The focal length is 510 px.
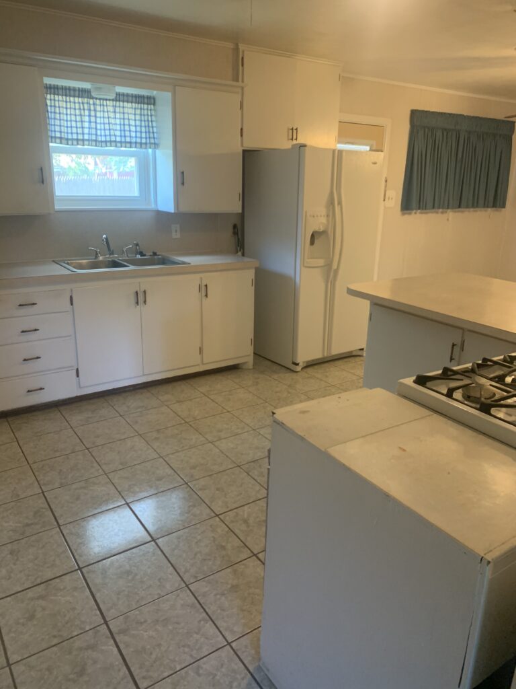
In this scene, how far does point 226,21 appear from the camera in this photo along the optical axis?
3270 mm

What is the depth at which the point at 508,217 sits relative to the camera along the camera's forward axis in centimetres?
634

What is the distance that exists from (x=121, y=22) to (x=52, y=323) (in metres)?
2.03

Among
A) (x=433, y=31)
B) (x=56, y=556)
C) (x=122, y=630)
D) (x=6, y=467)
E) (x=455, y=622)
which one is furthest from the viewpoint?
(x=433, y=31)

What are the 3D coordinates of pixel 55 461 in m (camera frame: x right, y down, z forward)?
(-1.08, 0.62, 2.71)

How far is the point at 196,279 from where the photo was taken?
3.66 metres

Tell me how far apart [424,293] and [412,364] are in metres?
0.38

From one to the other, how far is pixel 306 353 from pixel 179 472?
1.78 meters

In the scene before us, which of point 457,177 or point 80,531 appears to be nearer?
point 80,531

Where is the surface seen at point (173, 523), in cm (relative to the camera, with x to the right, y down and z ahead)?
(-37, 79, 224)

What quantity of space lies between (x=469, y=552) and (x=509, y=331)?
4.37ft

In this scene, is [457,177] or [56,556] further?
[457,177]

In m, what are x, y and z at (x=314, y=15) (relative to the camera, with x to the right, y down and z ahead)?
(0.35, -2.00, 3.11)

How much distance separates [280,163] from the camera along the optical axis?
152 inches

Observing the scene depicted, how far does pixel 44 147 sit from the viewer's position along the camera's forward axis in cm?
315

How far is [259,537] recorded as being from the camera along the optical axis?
2176 millimetres

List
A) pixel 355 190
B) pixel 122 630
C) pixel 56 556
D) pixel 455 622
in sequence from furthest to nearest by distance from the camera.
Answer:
pixel 355 190
pixel 56 556
pixel 122 630
pixel 455 622

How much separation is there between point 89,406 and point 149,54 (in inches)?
96.4

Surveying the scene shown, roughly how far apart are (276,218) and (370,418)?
2947 millimetres

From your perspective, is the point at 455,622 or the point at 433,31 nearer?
the point at 455,622

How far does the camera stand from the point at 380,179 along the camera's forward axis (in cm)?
408

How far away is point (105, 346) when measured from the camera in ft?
11.1

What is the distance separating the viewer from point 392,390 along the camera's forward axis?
105 inches
